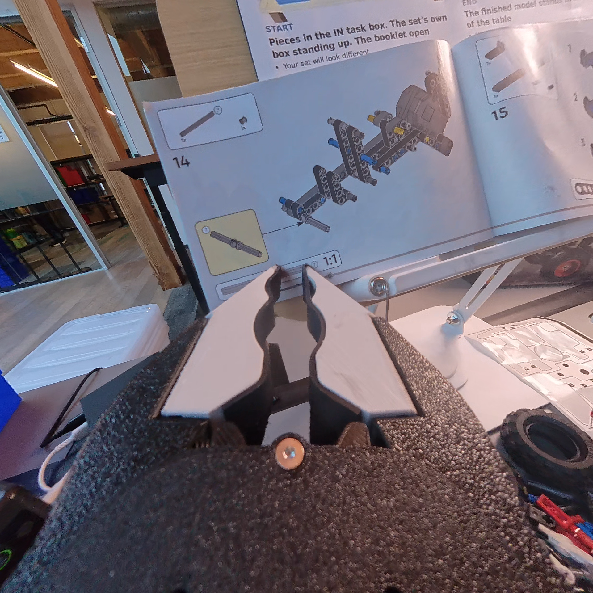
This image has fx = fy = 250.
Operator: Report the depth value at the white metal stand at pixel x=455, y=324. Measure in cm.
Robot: 31.9 cm
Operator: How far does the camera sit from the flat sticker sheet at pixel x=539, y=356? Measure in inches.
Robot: 10.6 in
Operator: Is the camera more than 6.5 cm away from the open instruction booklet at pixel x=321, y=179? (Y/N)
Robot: Y
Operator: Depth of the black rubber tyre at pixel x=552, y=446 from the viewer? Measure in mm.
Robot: 198 mm
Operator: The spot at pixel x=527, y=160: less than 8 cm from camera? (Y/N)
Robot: N
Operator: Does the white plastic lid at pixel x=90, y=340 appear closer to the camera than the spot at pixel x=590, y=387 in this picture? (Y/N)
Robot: N
